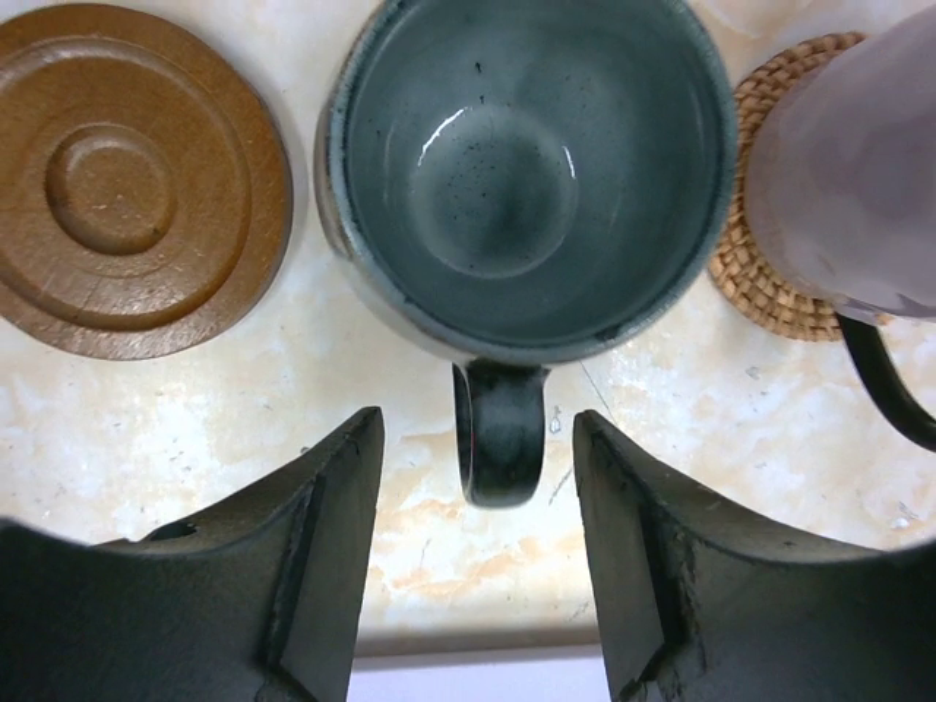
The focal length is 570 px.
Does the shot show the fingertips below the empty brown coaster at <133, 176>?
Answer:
Yes.
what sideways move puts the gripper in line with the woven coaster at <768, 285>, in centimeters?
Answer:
10.5 centimeters right.
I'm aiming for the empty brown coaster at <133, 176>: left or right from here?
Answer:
Left.
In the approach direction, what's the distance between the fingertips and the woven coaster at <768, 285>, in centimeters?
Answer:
7.1 centimeters.
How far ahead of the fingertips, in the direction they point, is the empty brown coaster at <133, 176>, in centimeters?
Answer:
7.9 centimeters.
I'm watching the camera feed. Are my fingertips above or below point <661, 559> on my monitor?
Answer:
Above.
